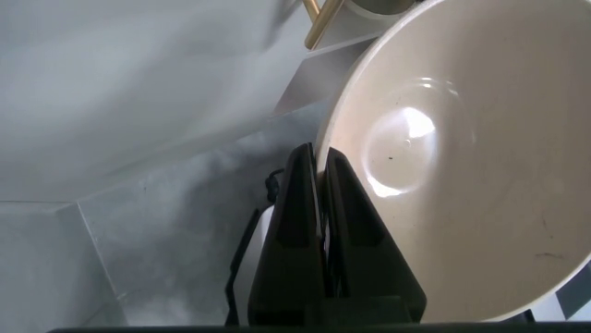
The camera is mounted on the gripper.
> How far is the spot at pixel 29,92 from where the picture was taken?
0.205 m
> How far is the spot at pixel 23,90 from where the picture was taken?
0.200 m
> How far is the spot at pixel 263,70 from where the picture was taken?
0.356 m
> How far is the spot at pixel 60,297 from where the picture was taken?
0.490 m
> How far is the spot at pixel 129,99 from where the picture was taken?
0.279 m
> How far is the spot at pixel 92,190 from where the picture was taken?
0.563 m
